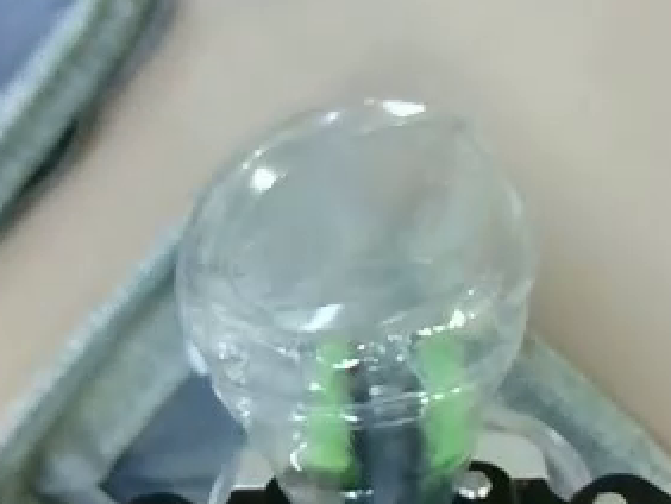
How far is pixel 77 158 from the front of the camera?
1.300 ft

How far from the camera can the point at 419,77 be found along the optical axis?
381 millimetres

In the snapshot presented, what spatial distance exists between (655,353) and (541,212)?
87mm

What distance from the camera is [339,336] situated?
105 millimetres

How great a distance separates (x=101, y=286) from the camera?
0.402 m

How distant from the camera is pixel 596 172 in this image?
0.381m

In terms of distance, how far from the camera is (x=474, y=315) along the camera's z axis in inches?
4.14

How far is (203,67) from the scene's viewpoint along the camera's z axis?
38.8 cm

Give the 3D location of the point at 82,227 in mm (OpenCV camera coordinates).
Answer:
(-119, -11, 399)

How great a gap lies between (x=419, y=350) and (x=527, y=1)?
30.8cm

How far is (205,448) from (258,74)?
0.569ft

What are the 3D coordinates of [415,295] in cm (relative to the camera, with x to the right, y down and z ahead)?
(1.0, 0.5, 10.6)

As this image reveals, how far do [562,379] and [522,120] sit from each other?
11.6 centimetres

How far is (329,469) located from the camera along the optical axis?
10.1 centimetres

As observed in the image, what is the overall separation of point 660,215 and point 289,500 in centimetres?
31.8

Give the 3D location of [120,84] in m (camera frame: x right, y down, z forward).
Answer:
(-0.100, -0.077, 0.391)

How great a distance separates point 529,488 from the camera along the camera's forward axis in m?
0.102
